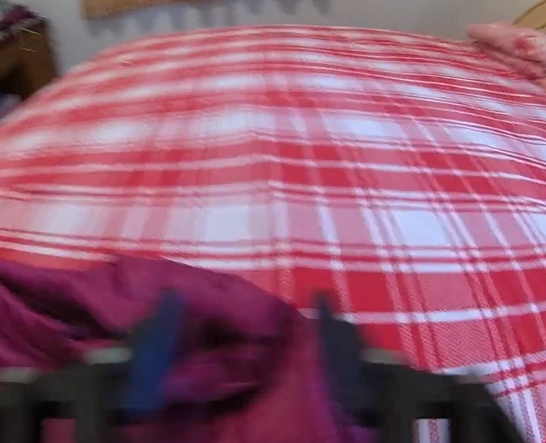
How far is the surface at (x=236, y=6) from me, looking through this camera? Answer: It's roughly 58.8 inches from the lens.
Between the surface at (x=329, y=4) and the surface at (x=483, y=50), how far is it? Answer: Close to 41.1 inches.
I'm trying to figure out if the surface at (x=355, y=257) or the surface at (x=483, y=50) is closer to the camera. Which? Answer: The surface at (x=355, y=257) is nearer.
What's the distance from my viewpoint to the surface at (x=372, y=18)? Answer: 60.0 inches from the camera.
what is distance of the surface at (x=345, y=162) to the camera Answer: It's 11.8 inches away.
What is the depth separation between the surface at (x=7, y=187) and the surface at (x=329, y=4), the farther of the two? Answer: 47.3 inches farther.
